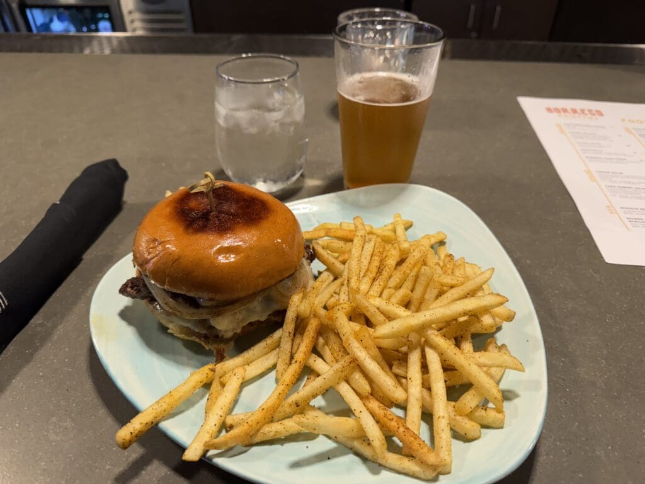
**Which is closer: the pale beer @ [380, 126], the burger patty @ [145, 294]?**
The burger patty.

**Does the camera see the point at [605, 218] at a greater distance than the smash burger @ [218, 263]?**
Yes.

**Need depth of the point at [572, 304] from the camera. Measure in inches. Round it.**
19 in.

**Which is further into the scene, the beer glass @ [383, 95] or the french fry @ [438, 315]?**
The beer glass.

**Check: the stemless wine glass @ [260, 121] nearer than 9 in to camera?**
No.

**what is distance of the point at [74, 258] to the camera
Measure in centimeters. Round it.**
50 cm.

